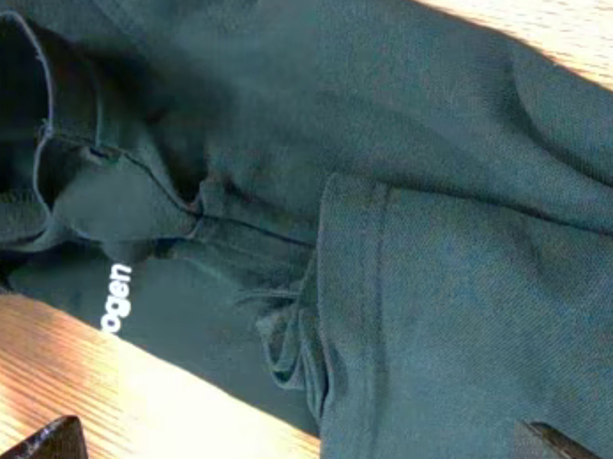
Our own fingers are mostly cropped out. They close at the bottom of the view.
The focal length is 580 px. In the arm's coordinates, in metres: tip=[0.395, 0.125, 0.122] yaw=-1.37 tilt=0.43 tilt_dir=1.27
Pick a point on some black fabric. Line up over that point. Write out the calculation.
Black fabric: at (447, 253)
Going straight down, the gripper lands at: (431, 275)
Error right in the image ≈ 0.005 m
Error up in the image ≈ 0.007 m
Image right, in the arm's axes = (cos(yaw), sin(yaw)) = (cos(-1.37), sin(-1.37)) = (0.199, -0.980)
Image up, in the arm's axes = (-sin(yaw), cos(yaw)) = (0.980, 0.199)
Move = error right · image right + error up · image up = 0.005 · (0.199, -0.980) + 0.007 · (0.980, 0.199) = (0.008, -0.004) m
New position = tip + move = (0.395, 0.125) + (0.008, -0.004) = (0.403, 0.121) m
Length of the move = √(0.008² + (-0.004)²) = 0.009 m
Lined up before moving (within 0.02 m)? 0.009 < 0.02, so yes
